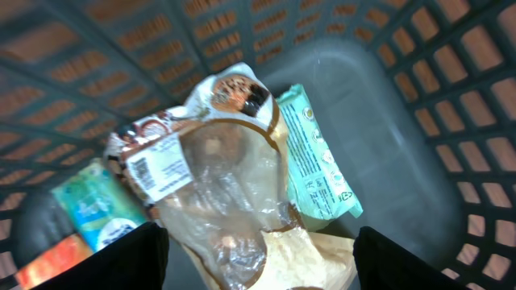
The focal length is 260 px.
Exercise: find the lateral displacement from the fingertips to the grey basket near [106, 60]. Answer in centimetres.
Should be 7.7 centimeters to the left.
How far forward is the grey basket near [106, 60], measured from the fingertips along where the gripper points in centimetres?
Something like 6.7 centimeters.
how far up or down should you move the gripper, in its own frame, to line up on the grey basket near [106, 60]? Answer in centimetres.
It's 5.3 centimeters up.
